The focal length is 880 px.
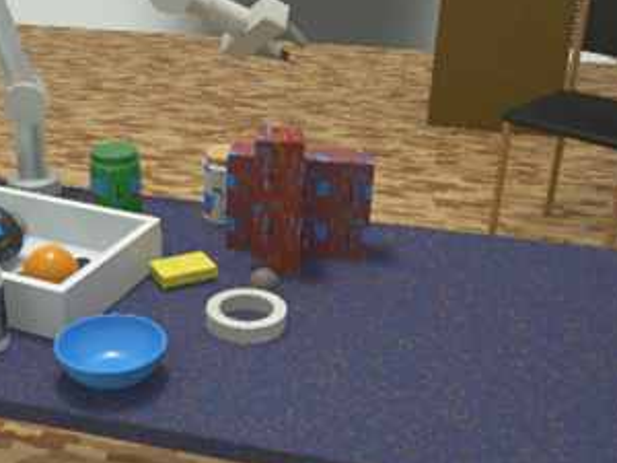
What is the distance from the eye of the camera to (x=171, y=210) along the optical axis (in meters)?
1.538

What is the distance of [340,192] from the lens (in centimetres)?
135.0

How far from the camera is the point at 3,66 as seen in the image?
1.457 meters

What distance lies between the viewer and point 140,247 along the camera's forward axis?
1275mm

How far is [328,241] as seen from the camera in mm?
1386

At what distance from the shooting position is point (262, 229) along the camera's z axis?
1303 mm

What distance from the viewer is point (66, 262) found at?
118.4cm

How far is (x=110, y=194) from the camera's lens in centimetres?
144.0
